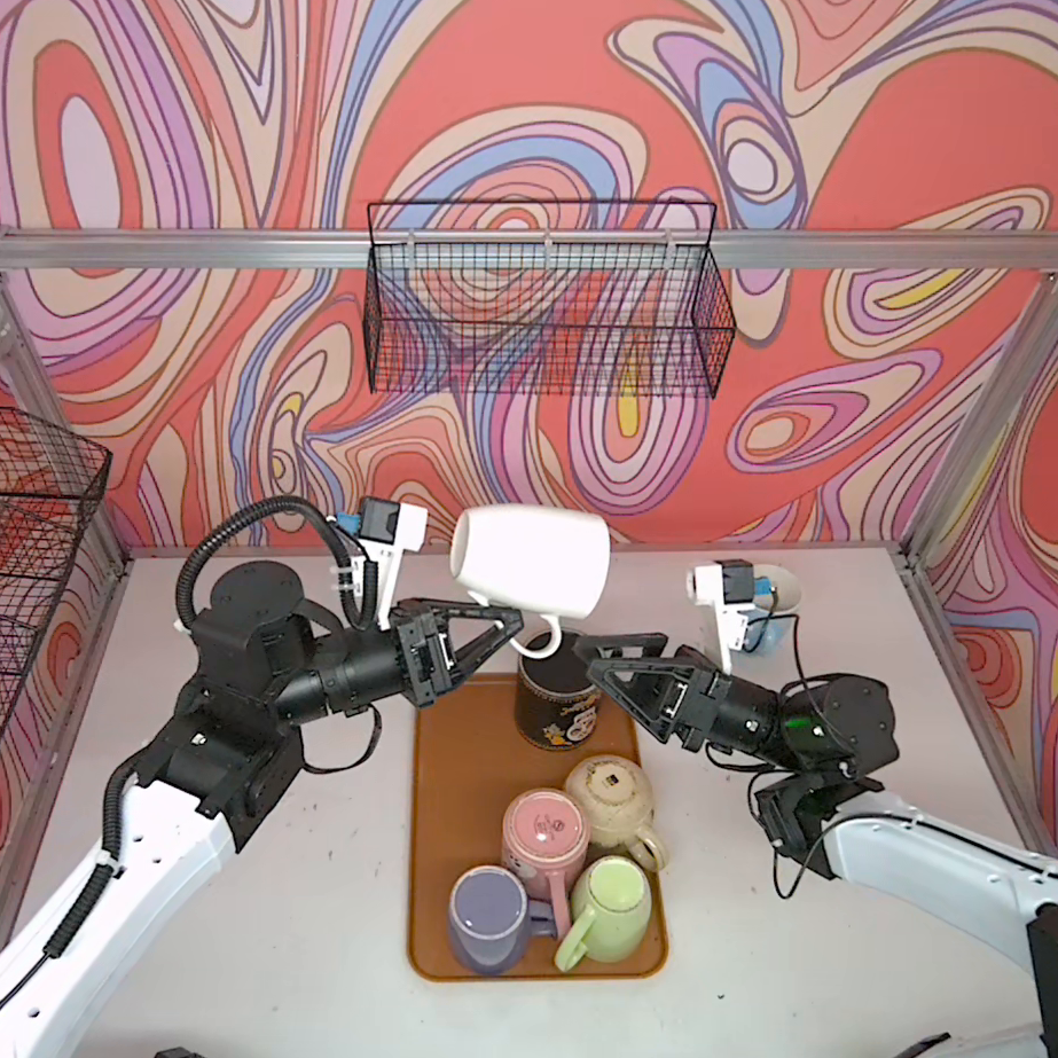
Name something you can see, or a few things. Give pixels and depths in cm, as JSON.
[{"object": "purple mug", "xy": [491, 910], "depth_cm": 81.2}, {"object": "pink mug", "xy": [546, 829], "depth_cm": 83.1}, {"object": "beige speckled mug", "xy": [616, 794], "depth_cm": 88.2}]
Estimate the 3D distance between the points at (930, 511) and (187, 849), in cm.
113.3
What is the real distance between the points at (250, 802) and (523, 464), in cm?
74.8
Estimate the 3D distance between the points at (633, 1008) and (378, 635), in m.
0.497
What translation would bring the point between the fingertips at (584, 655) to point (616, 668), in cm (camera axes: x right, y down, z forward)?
1.9, 0.9, -4.0
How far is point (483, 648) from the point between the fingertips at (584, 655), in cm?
9.6
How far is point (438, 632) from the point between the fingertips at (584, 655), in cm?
13.7
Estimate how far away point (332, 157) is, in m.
0.868
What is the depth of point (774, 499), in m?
1.210
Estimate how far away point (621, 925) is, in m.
0.797
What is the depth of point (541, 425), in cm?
112.0
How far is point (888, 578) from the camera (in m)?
1.214
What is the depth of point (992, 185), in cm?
89.4
